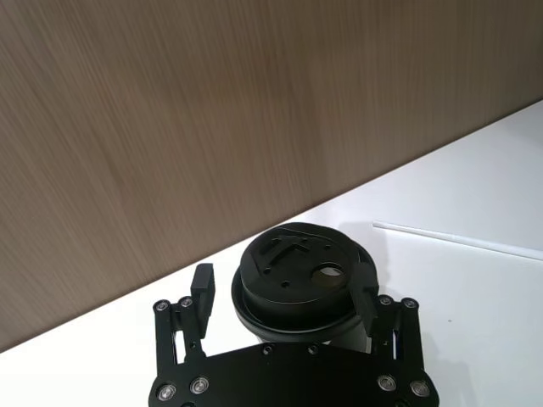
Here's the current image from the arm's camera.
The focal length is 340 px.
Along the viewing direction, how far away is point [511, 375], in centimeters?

22.5 cm.

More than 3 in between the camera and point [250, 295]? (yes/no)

yes

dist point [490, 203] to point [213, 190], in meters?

That's roughly 0.337 m.

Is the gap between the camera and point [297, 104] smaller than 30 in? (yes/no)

yes

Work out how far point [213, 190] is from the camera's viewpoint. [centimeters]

37.1 cm, roughly.

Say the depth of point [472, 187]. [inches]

Maybe 17.7 in.

